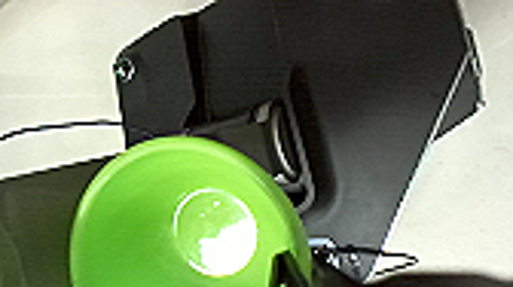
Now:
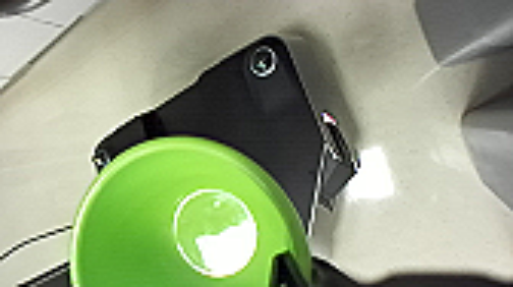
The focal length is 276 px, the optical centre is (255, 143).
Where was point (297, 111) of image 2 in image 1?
[425, 2]
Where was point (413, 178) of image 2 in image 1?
out of view
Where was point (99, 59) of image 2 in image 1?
out of view
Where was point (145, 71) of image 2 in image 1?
out of view
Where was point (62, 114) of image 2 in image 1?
[77, 31]
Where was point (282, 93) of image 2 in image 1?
out of view
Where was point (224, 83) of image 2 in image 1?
out of view
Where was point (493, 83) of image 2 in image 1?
out of view
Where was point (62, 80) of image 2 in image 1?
out of view
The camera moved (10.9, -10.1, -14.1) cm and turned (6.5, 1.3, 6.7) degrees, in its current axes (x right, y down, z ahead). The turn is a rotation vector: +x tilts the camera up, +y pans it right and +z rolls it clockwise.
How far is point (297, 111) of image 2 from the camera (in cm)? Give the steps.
In image 1: (425, 2)
Lens distortion: small
Corrected for the turn = (425, 2) rotated by (-6.5, -1.3, -6.7) degrees = (393, 24)
Disparity in x = 393 - 297 = 96 px
Pixels from centre = 393 - 255 = 138 px
Depth = (focal length * move right - pixels from centre * move ahead) / disparity = (276 * 10.9 - 138 * (-14.1)) / 96 = (3008.4 - (-1945.8)) / 96 = 4954.2 / 96 = 51.6 cm
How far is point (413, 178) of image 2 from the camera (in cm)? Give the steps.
In image 1: out of view, so can't triangulate
Depth ≈ 69.9 cm
